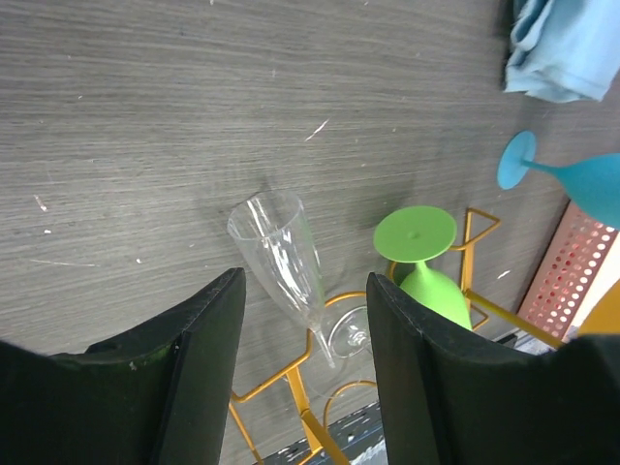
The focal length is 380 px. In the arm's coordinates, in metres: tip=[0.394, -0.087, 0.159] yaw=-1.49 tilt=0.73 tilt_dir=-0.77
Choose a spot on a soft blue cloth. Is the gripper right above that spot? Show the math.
Soft blue cloth: pixel (565, 41)
Spot straight below the gripper: (189, 185)
Offset right in the picture ≈ 0.343 m
Offset up in the picture ≈ 0.100 m
Picture right, in the arm's axes = (cos(yaw), sin(yaw)) = (cos(-1.49), sin(-1.49)) = (0.081, -0.997)
Picture up, in the arm's axes = (-sin(yaw), cos(yaw)) = (0.997, 0.081)
Move = offset right × picture right + offset up × picture up = 0.343 × (0.081, -0.997) + 0.100 × (0.997, 0.081) = (0.127, -0.334) m
Target = tip + move = (0.394, -0.087) + (0.127, -0.334) = (0.521, -0.421) m
Length of the move = √(0.127² + (-0.334)²) = 0.357 m
Lined up (within 0.02 m)? 0.357 ≥ 0.02, so no
